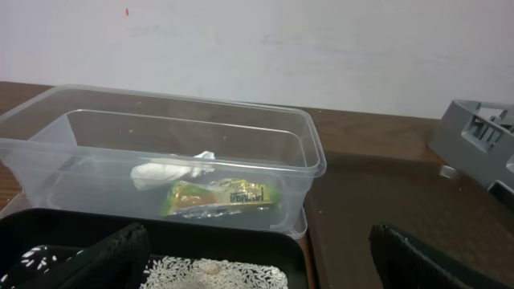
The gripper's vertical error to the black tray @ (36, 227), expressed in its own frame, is 10.2 cm down.
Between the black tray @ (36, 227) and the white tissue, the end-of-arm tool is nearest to the white tissue.
